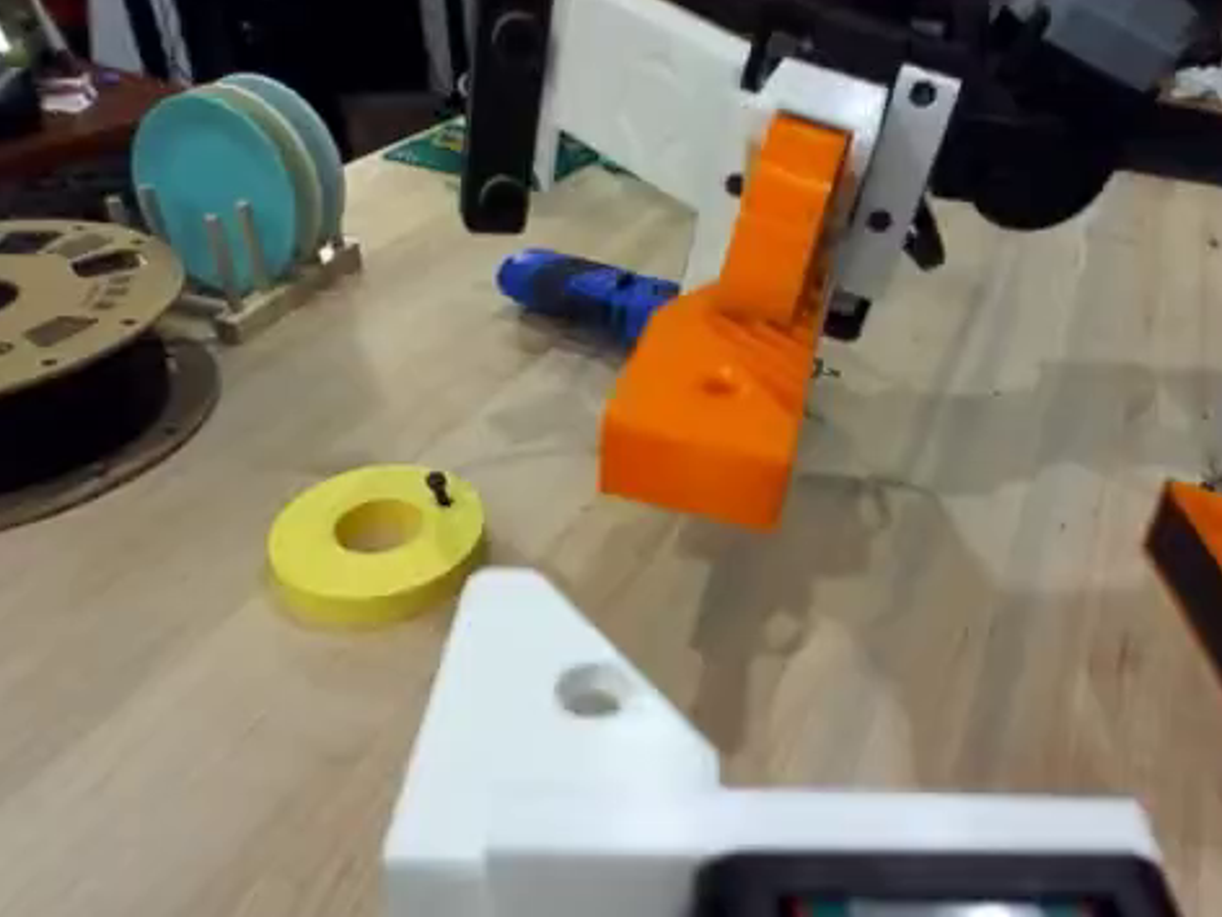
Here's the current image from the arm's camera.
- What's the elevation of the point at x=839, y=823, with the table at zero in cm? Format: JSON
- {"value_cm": 20.8}
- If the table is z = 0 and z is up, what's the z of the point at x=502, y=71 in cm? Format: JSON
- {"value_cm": 18.7}
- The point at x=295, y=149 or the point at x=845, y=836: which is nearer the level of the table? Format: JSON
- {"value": "point at x=295, y=149"}
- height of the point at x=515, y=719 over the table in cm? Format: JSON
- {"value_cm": 19.7}
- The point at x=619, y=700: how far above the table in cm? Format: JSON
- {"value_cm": 19.3}
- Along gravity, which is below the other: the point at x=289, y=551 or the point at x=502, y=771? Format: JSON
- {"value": "point at x=289, y=551"}
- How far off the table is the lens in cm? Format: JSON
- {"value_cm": 28.1}
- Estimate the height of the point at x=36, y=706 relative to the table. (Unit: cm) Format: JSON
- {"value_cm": 0.0}
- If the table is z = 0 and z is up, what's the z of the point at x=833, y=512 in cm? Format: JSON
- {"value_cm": 0.0}
